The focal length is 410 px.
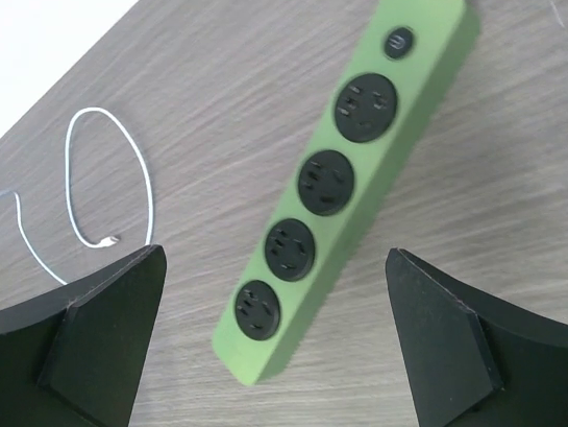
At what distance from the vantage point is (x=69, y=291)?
9.8 centimetres

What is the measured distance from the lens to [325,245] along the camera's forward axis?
0.224 metres

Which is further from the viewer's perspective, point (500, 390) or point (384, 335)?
point (384, 335)

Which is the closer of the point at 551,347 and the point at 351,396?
the point at 551,347

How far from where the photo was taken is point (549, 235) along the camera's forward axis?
0.616 feet

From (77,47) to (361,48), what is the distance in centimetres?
37.0

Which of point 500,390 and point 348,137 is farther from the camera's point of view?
point 348,137

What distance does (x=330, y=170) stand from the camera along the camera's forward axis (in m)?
0.222

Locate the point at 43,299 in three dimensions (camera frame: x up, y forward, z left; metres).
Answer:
(-0.020, 0.094, 0.056)

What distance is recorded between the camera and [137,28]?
387 mm

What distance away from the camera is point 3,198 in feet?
1.849

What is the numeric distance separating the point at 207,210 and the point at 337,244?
0.434 ft

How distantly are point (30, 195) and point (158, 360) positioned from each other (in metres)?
0.307

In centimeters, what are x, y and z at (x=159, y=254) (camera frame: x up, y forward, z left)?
(-1.5, 14.7, 4.5)

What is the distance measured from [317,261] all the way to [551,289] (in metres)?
0.112

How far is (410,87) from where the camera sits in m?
0.199

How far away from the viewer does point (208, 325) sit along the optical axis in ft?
1.035

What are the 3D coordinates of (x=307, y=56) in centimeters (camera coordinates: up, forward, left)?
(10.4, 26.9, -1.6)

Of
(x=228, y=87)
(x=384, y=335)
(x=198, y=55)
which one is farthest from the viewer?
(x=198, y=55)

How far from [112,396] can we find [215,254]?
209mm

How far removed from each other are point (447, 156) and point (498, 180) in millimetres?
28

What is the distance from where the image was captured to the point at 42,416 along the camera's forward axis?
75 millimetres

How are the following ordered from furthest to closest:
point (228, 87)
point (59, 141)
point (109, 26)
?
point (59, 141) → point (109, 26) → point (228, 87)
